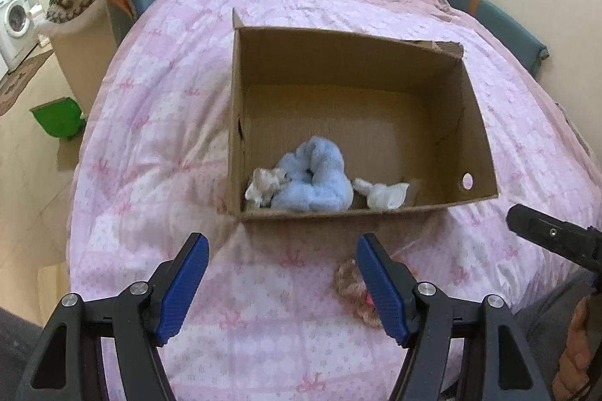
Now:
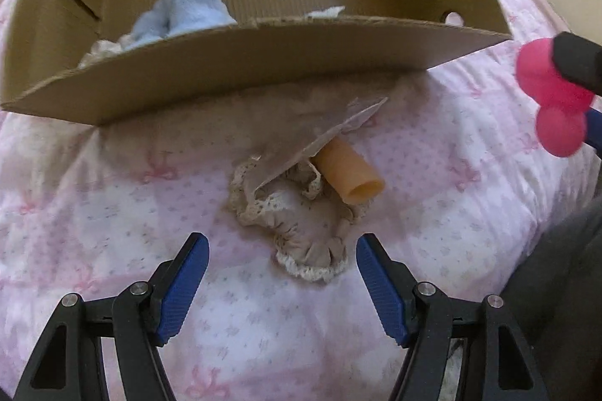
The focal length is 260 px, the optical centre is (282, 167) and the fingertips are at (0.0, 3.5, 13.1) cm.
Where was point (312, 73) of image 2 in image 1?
[383, 215]
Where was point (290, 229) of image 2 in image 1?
[368, 299]
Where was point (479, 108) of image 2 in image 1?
[476, 233]
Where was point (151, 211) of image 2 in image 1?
[288, 283]
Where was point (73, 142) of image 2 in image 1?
[224, 228]
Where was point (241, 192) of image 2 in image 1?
[344, 279]
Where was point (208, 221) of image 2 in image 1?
[321, 292]
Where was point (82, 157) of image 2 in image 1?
[235, 241]
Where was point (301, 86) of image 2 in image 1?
[374, 219]
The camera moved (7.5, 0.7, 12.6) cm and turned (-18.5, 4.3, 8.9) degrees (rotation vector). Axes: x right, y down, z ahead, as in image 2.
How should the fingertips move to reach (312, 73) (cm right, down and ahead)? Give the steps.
Match in image 1: (383, 215)
Lens distortion: too large to triangulate
Depth ~ 16.0 cm
Right of the camera ~ 1.9 cm
Down from the camera ~ -6.1 cm
From the fingertips = (right, down, depth) - fingertips = (1.9, -6.1, 16.0) - (0.0, 3.5, 13.1) = (1.9, -9.6, 2.9) cm
Between the fingers? no
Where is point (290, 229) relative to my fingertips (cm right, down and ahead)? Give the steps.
Match in image 1: (368, 299)
Lens distortion: too large to triangulate
Depth ~ 13.4 cm
Right of the camera = (x - centre x) * depth / focal length = (290 - 282) * 13.4 / 260 = 0.4 cm
Down from the camera = (y - centre y) * depth / focal length = (229 - 167) * 13.4 / 260 = 3.2 cm
From the fingertips = (right, down, depth) - fingertips = (0.4, 3.2, 13.4) - (0.0, 3.5, 13.1) = (0.4, -0.3, 0.3) cm
Between the fingers? yes
